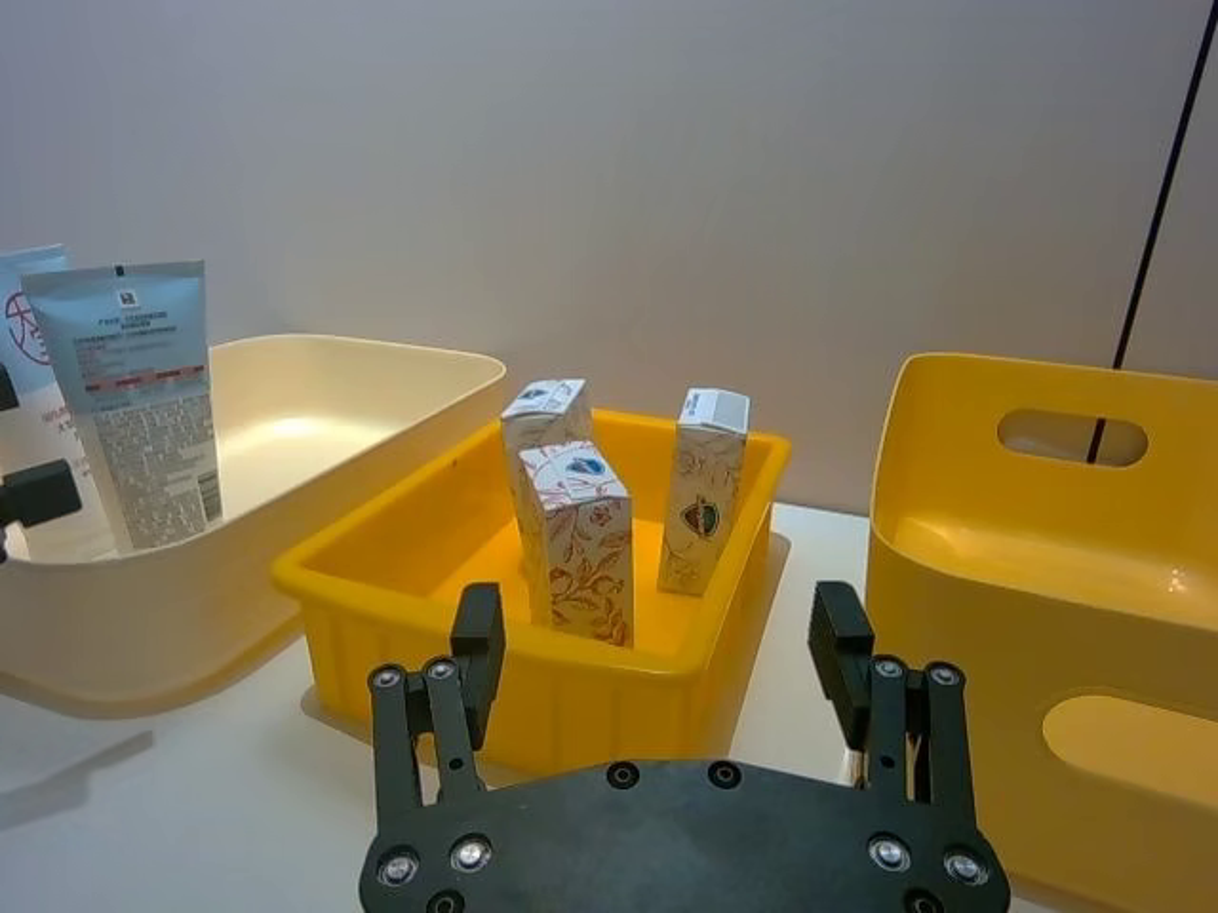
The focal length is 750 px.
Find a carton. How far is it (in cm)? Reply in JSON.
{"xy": [712, 427], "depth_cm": 37.2}
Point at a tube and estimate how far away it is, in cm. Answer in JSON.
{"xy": [124, 328], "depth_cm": 34.9}
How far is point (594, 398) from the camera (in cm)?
56.4
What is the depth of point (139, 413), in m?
0.367
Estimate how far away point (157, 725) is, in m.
0.315
